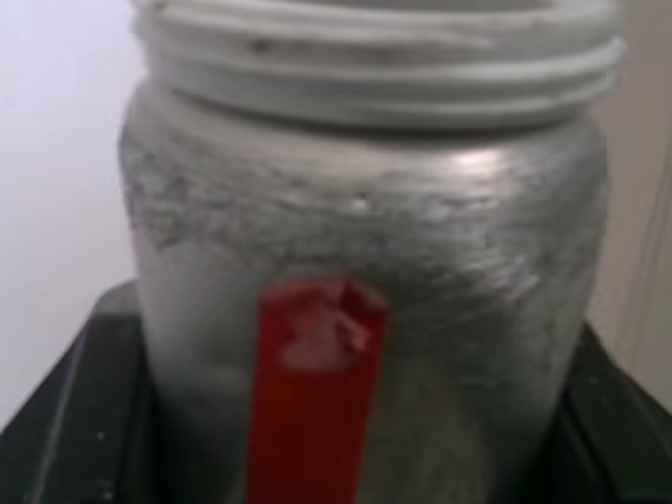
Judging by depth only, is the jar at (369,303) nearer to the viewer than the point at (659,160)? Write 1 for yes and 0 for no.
1
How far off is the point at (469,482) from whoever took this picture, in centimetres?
6.6
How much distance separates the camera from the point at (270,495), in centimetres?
6.2
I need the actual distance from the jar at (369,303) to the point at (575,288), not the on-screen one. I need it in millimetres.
19
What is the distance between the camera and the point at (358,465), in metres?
0.062
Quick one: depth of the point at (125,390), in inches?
2.6
